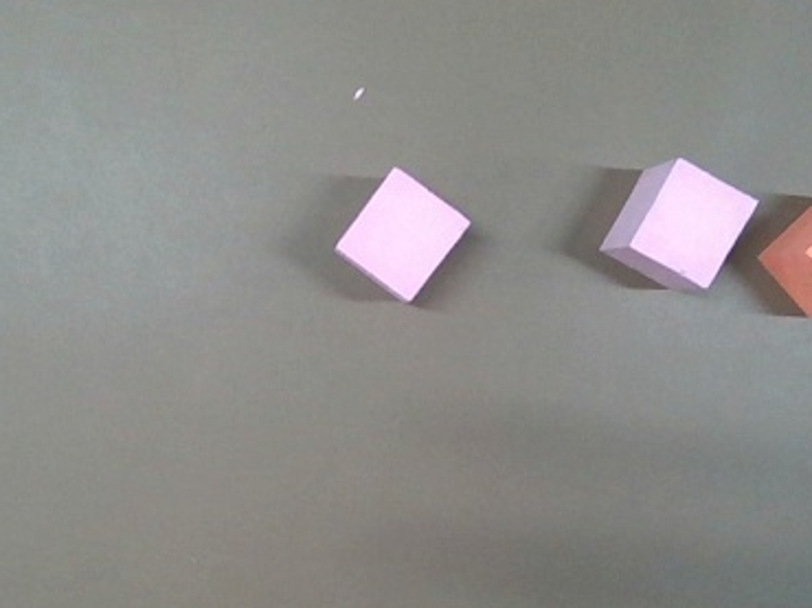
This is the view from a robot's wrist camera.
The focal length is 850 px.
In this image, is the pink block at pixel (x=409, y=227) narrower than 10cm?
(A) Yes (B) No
A

